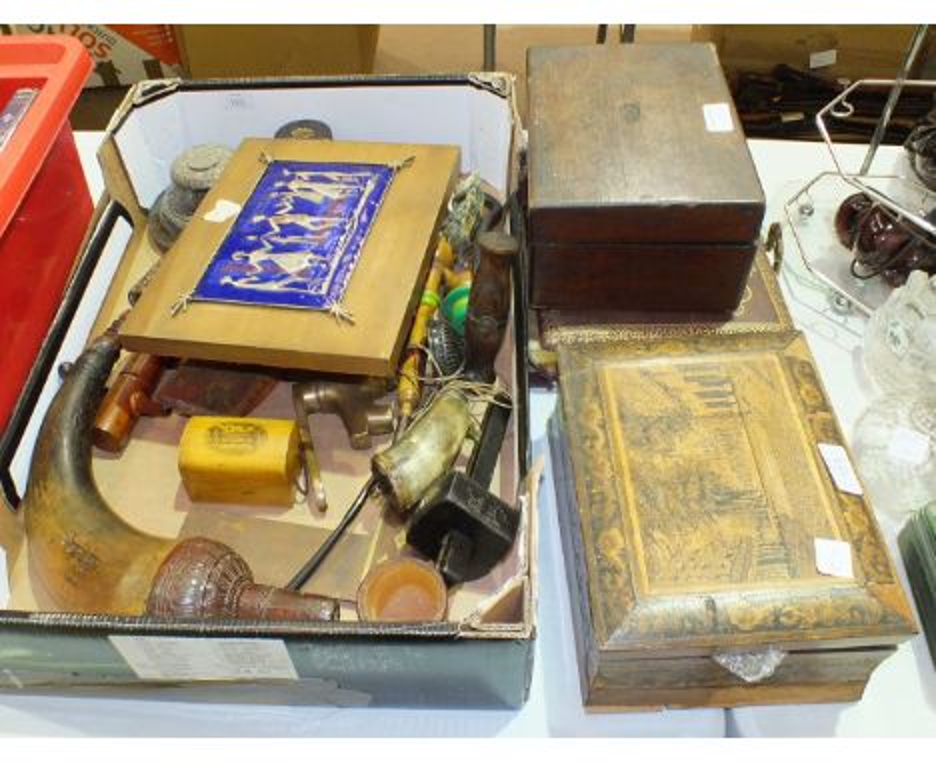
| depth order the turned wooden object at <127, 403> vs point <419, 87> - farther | point <419, 87> |
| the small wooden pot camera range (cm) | 93 |
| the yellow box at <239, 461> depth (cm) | 99 |
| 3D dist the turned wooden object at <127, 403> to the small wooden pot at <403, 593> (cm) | 29 |
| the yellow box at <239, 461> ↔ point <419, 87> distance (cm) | 42 |
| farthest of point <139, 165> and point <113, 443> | point <139, 165> |
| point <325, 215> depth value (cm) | 109 |
